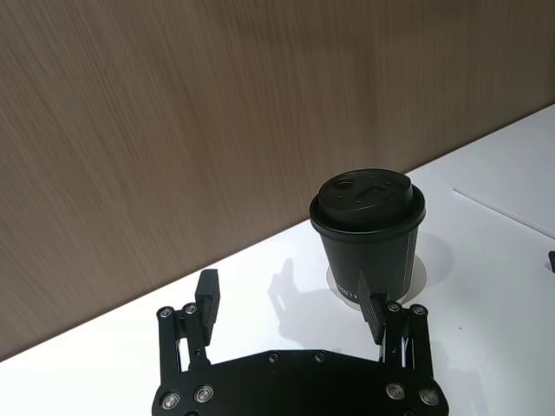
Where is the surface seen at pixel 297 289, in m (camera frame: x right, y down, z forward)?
(0.021, 0.079, 0.353)

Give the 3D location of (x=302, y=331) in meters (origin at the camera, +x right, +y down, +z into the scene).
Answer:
(0.022, 0.106, 0.305)

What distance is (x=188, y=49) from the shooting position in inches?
12.31

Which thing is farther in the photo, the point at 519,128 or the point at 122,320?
the point at 519,128

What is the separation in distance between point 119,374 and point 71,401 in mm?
42

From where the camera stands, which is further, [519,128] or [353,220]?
[519,128]

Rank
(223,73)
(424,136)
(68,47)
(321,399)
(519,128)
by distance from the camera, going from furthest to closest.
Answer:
(519,128) > (424,136) > (223,73) > (68,47) > (321,399)

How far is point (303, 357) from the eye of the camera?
108mm

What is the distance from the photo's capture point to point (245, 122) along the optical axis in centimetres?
36.5

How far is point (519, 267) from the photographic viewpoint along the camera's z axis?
311 millimetres

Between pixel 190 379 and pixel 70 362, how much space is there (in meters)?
0.31

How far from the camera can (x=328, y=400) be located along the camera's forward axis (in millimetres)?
94

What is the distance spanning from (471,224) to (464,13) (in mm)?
282

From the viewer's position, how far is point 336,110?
410 mm

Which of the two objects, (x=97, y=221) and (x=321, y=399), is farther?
(x=97, y=221)

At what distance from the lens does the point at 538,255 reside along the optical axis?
0.32 meters

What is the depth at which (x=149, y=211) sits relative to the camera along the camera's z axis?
1.169ft

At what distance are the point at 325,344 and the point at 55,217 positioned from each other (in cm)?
27.3

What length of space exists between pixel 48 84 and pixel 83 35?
0.161 feet

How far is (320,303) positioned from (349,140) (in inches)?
8.43

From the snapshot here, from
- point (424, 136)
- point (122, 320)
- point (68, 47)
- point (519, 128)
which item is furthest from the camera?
point (519, 128)

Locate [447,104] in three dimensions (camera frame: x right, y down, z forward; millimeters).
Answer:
(245, -156, 490)

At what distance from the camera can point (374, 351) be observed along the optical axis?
0.27 metres
